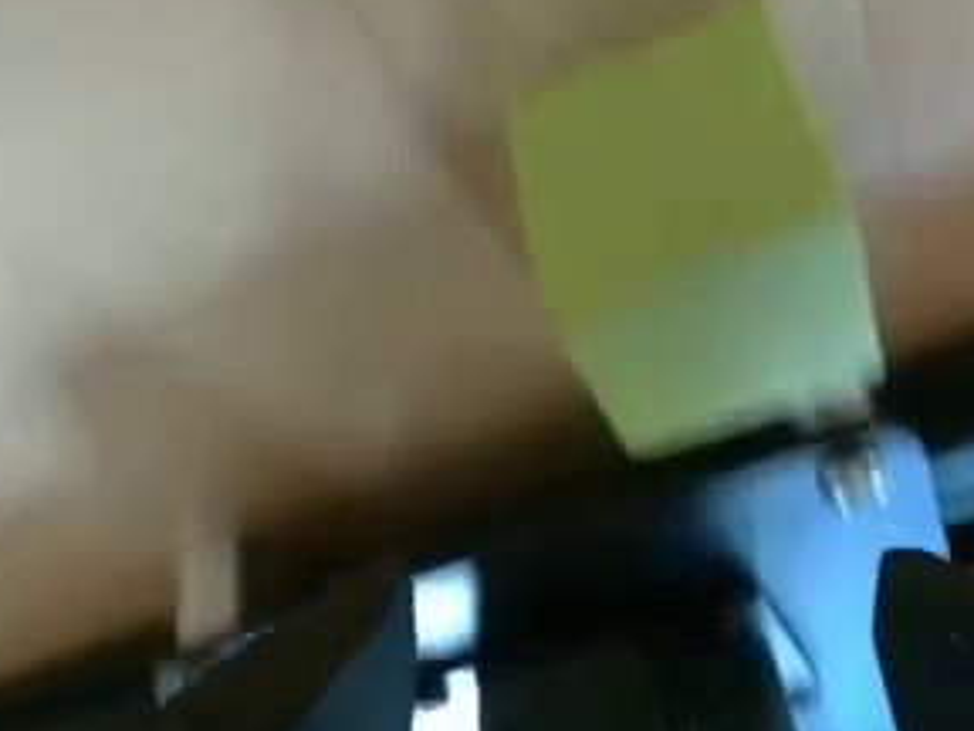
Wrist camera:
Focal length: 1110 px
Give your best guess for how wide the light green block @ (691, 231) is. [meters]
0.029 meters.
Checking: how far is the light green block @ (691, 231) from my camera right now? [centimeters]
10.2 centimeters.
